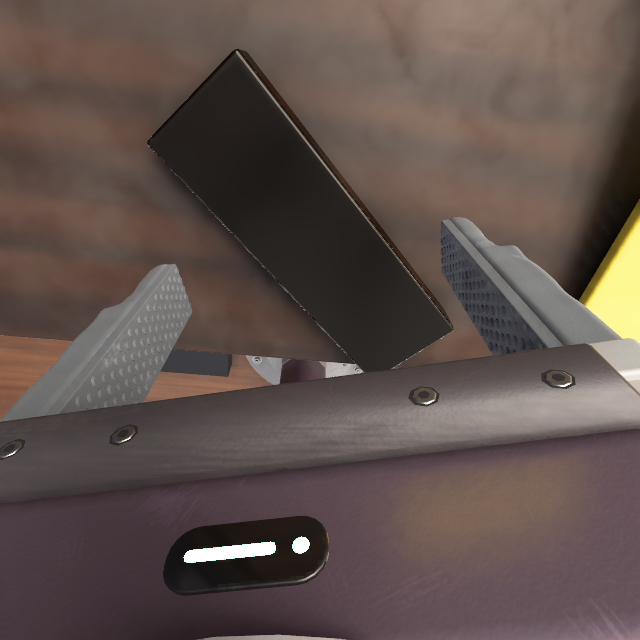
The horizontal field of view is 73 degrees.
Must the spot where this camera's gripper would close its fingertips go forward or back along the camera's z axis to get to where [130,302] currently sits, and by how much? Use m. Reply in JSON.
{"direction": "back", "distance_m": 0.034}

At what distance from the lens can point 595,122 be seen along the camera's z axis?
0.714 feet

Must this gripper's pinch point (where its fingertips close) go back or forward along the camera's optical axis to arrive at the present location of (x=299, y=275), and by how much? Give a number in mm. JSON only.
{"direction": "forward", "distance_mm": 48}

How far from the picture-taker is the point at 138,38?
0.658 ft

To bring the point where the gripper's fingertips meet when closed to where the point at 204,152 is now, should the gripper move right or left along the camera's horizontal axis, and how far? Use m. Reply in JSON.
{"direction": "left", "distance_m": 0.050}

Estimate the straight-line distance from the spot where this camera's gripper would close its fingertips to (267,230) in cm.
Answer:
4.9

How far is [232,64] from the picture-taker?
7.24 inches

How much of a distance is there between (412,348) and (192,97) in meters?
0.173

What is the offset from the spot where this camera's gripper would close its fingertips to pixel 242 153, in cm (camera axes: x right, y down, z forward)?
(-3.2, -5.6, 1.7)

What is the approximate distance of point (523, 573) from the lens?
43 mm

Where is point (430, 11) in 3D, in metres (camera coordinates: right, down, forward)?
(0.050, -0.139, 0.195)

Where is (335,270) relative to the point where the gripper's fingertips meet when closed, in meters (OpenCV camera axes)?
(0.013, -0.004, 0.047)

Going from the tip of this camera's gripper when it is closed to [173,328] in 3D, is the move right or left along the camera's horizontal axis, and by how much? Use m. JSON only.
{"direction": "left", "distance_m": 0.054}

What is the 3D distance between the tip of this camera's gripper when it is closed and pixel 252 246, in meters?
0.053

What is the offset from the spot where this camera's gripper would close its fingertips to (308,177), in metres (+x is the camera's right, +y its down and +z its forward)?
(-0.001, -0.046, 0.023)

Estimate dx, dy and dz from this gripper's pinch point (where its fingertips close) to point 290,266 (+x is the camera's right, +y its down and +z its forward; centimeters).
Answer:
(-1.1, -0.6, 4.6)

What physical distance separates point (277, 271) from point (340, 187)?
2.17 inches

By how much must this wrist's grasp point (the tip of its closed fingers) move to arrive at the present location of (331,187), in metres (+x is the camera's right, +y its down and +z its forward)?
(0.010, -0.042, 0.025)

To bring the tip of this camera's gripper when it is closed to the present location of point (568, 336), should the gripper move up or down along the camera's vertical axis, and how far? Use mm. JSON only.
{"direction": "down", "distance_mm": 26}

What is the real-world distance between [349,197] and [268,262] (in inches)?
2.13
